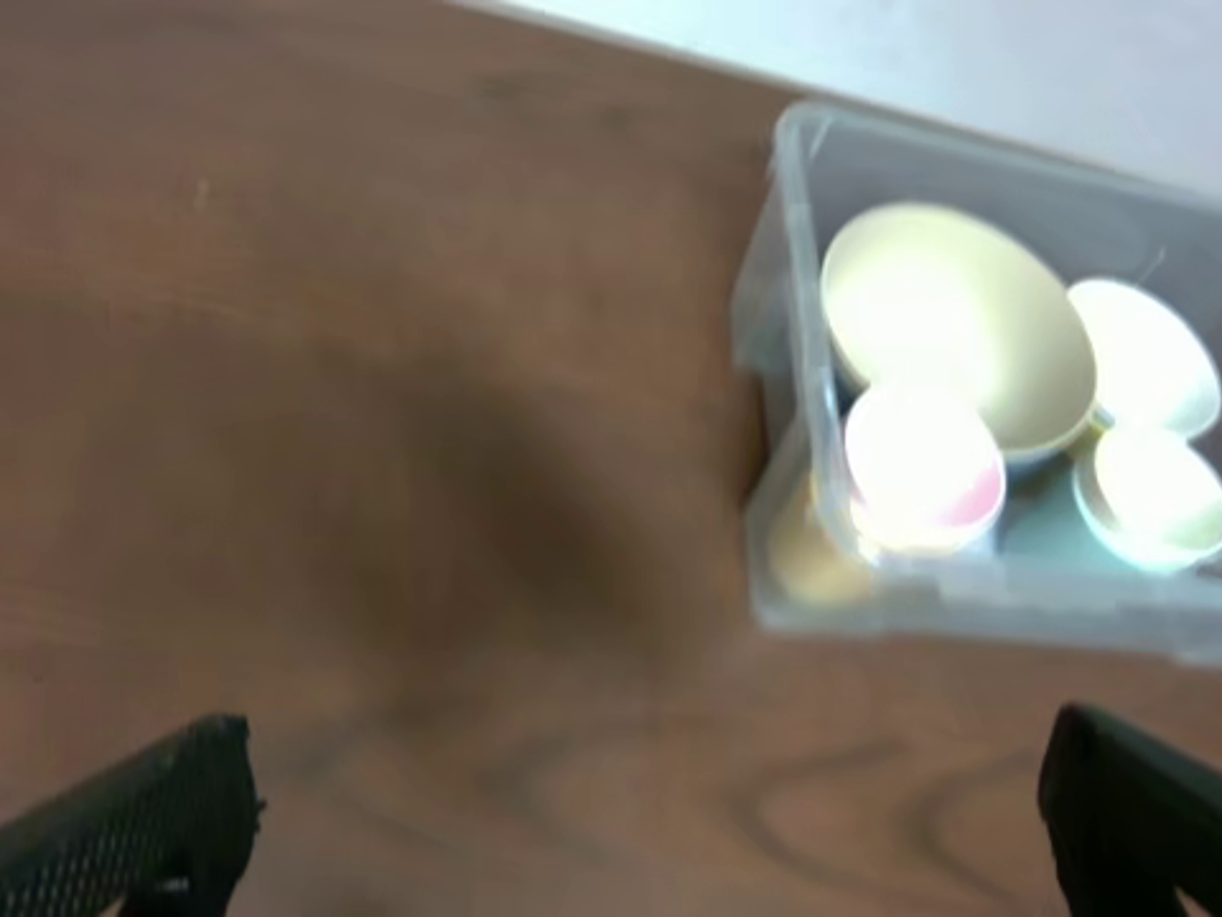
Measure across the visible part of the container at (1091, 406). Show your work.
Physical size ≈ 28.3 cm
Opposite edges: (1071, 646), (1111, 174)
Apparent size = √((1111 − 1071)² + (646 − 174)²) = 474 px
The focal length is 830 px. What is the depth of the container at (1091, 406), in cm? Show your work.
Distance from the camera = focal length × physical size ÷ apparent size = 830 × 28.3 ÷ 474 = 49.6 cm
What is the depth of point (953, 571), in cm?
33.2
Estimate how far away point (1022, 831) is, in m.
0.086
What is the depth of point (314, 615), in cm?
39.1
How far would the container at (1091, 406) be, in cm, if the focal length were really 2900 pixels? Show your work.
Distance from the camera = focal length × physical size ÷ apparent size = 2900 × 28.3 ÷ 474 = 173.1 cm
